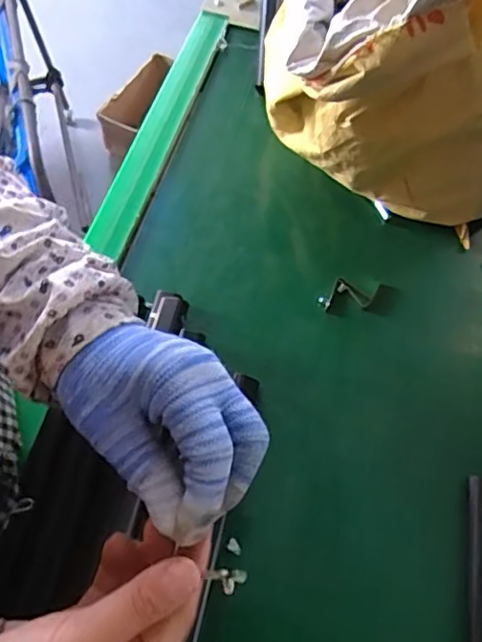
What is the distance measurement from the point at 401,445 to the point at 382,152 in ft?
0.83

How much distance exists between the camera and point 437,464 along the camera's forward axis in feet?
1.60

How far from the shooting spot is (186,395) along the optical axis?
27.5cm

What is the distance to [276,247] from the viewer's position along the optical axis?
56.3 cm

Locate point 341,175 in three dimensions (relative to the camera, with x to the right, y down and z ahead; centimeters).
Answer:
(9.7, -14.1, 53.7)

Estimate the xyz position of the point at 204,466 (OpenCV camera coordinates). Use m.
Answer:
(-0.016, 0.065, 0.267)

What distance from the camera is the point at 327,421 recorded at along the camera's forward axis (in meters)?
0.51

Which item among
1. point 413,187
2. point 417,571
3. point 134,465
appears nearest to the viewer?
point 134,465

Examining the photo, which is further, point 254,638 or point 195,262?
point 195,262

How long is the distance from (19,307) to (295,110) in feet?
1.07

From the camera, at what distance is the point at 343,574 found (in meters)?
0.48

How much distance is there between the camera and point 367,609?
1.525 feet

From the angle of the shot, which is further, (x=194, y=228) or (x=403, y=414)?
(x=194, y=228)

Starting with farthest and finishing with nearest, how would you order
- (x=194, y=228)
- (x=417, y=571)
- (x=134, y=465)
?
1. (x=194, y=228)
2. (x=417, y=571)
3. (x=134, y=465)

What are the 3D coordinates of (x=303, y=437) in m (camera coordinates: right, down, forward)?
(0.055, 0.098, 0.501)

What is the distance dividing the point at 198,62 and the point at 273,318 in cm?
36.0

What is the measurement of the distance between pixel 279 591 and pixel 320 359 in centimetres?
19.3

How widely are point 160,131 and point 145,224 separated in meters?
0.12

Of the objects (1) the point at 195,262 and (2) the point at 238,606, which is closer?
(2) the point at 238,606

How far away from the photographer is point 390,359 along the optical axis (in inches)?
20.37

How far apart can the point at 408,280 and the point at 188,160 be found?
0.890 ft

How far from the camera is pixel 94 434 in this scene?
28.6 cm

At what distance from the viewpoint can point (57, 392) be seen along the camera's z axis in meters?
0.30
